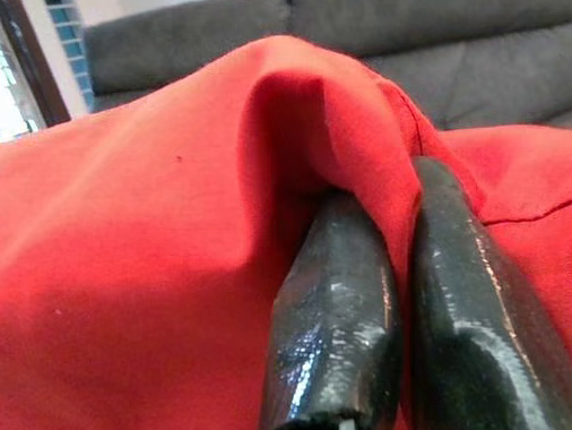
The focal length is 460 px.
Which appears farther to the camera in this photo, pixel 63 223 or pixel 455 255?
pixel 63 223

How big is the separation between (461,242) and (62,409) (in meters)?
0.089

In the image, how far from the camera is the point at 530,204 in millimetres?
82

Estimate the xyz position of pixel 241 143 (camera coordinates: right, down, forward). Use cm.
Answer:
(-0.7, -1.2, 7.5)

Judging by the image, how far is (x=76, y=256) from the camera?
0.271 ft

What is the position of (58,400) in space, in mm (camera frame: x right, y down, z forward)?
(-47, 38, 99)

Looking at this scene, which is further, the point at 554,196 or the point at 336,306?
the point at 554,196

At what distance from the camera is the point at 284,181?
0.078m

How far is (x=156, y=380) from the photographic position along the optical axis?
0.298 ft

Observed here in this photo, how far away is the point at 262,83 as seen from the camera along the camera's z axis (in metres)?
0.071

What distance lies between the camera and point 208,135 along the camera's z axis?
0.080m

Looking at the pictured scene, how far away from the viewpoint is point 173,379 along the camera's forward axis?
0.090 metres

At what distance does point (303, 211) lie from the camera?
3.11 inches

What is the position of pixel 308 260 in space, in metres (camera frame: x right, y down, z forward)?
(0.003, 0.006, 0.064)

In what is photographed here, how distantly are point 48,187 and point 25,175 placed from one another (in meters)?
0.015

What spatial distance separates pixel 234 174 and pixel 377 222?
0.025 metres

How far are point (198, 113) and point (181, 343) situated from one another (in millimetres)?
41

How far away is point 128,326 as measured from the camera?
82mm

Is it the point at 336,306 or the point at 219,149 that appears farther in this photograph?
the point at 219,149

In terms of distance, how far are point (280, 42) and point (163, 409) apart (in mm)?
75

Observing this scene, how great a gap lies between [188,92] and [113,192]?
0.078ft
